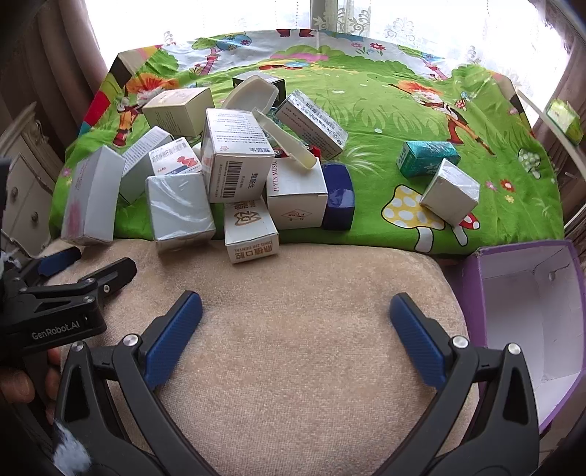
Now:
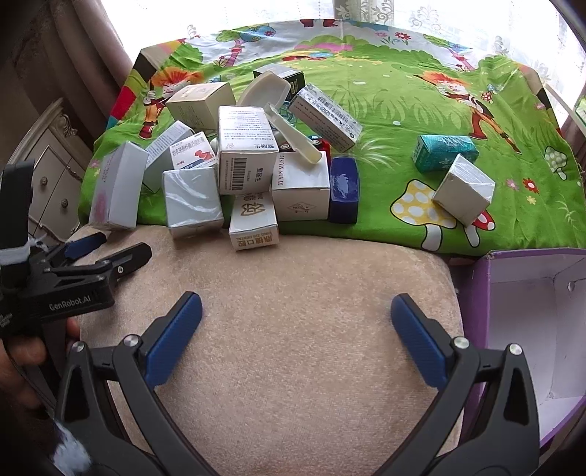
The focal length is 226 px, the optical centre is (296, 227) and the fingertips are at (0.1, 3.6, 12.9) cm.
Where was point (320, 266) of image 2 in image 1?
[327, 271]
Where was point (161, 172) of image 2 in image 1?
[144, 178]
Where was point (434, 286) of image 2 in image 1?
[436, 284]
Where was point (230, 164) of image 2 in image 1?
[224, 168]
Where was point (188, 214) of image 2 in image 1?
[177, 224]
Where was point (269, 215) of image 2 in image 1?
[267, 223]
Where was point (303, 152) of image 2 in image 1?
[297, 157]
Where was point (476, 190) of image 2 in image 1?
[464, 191]
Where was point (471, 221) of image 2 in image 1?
[458, 222]
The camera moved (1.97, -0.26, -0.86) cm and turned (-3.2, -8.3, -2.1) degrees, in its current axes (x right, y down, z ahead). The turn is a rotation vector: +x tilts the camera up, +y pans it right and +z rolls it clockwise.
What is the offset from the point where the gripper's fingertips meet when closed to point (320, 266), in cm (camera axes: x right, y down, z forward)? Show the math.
In image 1: (327, 271)
Lens distortion: small
Without the rotation = (327, 271) rotated by (3.2, 8.3, 2.1) degrees = (359, 261)
Shift in x = 359 − 320 = 39 px
Pixels from centre = 359 − 296 = 63 px
Depth = (focal length × move right − pixels from centre × move ahead) / shift = (226 × 1.97 − 63 × (-0.86)) / 39 = (445.22 − (-54.18)) / 39 = 499.4 / 39 = 12.8 cm
Right of the camera = (x − centre x) × depth / focal length = (320 − 296) × 12.8 / 226 = 1.4 cm
Down from the camera = (y − centre y) × depth / focal length = (266 − 227) × 12.8 / 226 = 2.2 cm
From the fingertips = (right, down, depth) − fingertips = (1.4, 2.2, 12.8) − (0.1, 3.6, 12.9) = (1.3, -1.4, -0.1) cm
Between the fingers? maybe
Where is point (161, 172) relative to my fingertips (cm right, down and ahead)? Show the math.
In image 1: (144, 178)
Lens distortion: too large to triangulate
Estimated depth ≈ 22.1 cm
Right of the camera ≈ -15.5 cm
Down from the camera ≈ -6.3 cm
From the fingertips = (right, down, depth) − fingertips = (-15.5, -6.3, 22.1) − (0.1, 3.6, 12.9) = (-15.6, -9.9, 9.2) cm
Between the fingers? no
